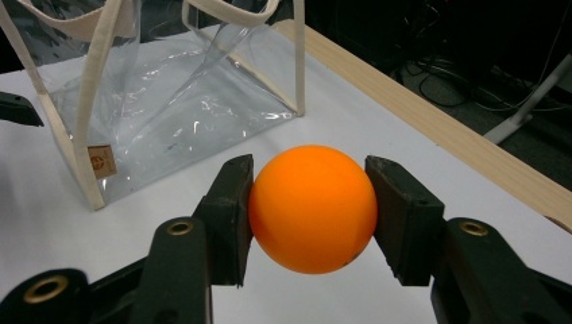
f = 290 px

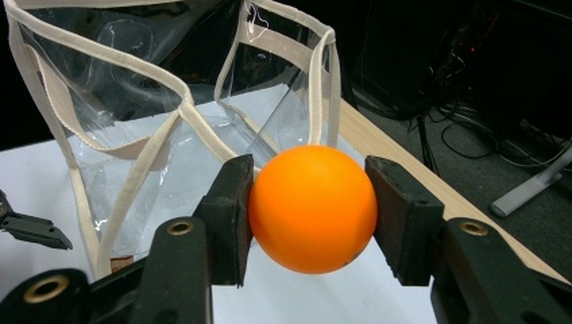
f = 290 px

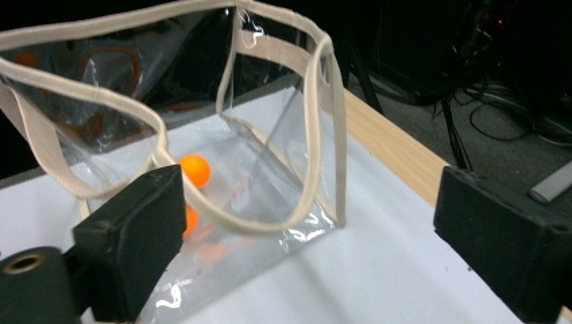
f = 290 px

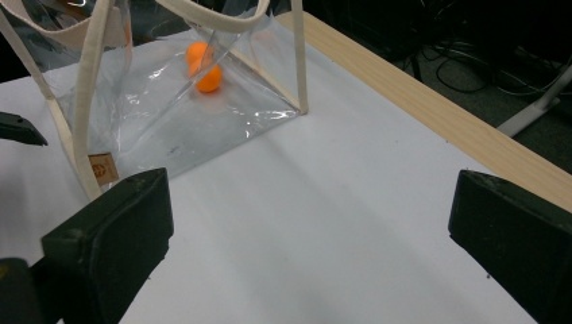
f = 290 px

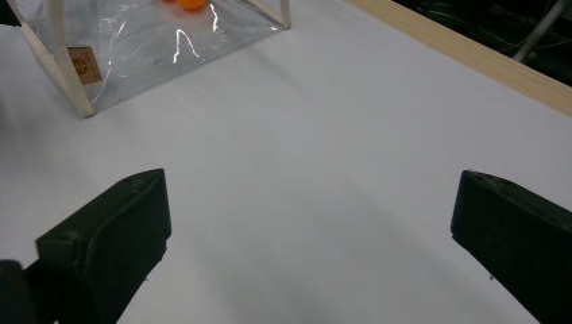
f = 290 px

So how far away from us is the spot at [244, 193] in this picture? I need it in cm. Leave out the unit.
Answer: 22.4
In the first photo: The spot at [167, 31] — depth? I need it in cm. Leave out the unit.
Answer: 42.9
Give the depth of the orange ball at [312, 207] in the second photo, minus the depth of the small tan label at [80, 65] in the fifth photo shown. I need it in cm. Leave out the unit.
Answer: -16.9
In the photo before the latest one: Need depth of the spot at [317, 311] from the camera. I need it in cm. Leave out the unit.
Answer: 22.5
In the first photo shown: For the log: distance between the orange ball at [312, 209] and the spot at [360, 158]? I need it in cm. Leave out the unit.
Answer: 26.6
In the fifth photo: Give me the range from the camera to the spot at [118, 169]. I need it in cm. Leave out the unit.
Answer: 23.4
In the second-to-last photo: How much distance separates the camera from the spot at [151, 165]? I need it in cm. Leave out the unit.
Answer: 30.9
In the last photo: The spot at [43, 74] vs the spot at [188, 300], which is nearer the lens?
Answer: spot at [188, 300]
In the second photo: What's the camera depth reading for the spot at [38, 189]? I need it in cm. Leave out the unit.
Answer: 34.2
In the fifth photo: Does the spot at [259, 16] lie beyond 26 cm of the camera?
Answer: yep
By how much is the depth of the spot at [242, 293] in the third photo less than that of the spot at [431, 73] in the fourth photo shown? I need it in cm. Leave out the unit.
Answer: 123.3
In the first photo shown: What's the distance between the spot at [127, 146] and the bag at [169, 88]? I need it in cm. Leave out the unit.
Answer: 11.0
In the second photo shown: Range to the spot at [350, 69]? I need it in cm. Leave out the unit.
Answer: 158.0
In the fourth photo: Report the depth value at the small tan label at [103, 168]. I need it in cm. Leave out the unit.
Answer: 25.8
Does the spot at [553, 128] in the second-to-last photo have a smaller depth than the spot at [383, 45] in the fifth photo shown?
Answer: nope
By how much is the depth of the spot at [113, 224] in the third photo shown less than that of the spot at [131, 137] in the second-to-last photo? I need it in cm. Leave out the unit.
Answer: 27.5
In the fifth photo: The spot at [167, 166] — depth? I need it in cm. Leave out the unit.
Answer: 23.8
